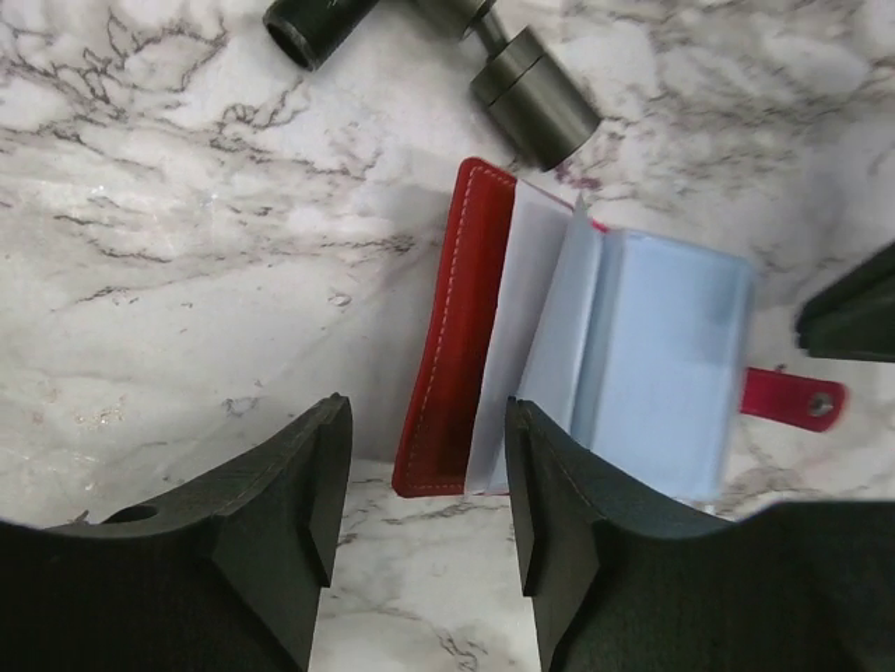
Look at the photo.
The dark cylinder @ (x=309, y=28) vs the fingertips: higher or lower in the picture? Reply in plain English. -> The dark cylinder @ (x=309, y=28) is higher in the picture.
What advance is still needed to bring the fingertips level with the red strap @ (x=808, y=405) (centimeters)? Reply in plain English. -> To be level with the red strap @ (x=808, y=405), the gripper must still advance 3.4 cm.
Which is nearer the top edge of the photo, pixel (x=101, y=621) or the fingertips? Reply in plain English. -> The fingertips are nearer the top of the photo than pixel (x=101, y=621).
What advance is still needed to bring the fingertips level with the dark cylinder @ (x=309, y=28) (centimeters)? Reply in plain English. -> To be level with the dark cylinder @ (x=309, y=28), the gripper must still advance 8.4 cm.
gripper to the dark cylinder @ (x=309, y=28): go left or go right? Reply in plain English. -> For alignment with the dark cylinder @ (x=309, y=28), the direction of travel is left.
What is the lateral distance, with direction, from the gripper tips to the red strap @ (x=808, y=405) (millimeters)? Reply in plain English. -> The TCP must translate sideways to align with the red strap @ (x=808, y=405), by 144 mm to the right.
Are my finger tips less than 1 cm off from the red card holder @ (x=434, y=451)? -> No
